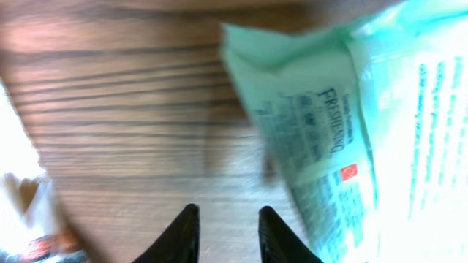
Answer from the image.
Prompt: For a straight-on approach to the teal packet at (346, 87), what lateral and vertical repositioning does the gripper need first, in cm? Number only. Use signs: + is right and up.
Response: (4.0, 5.1)

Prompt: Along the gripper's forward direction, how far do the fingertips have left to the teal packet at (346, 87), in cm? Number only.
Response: 0.8

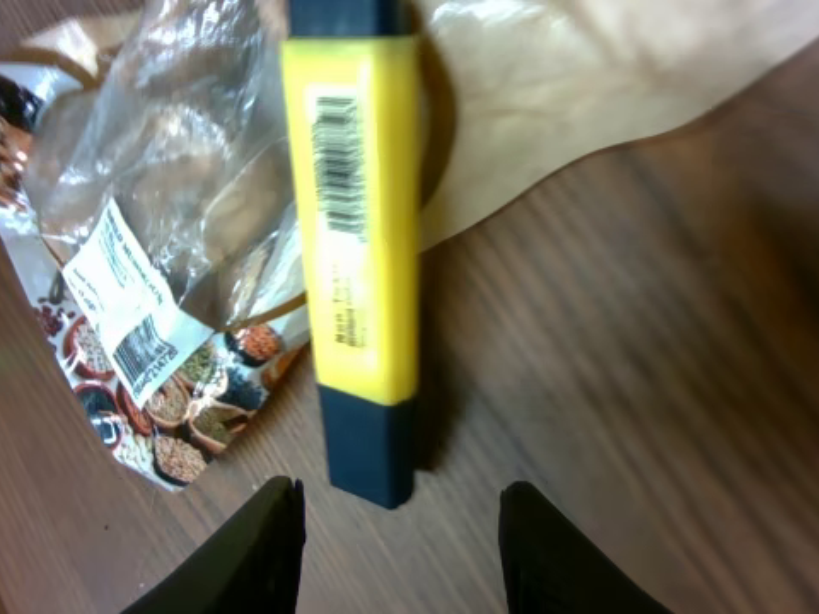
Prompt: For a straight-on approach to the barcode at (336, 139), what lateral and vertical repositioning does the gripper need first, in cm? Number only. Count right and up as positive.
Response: (-1.4, 5.6)

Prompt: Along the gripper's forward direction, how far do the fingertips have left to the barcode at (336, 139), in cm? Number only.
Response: 3.9

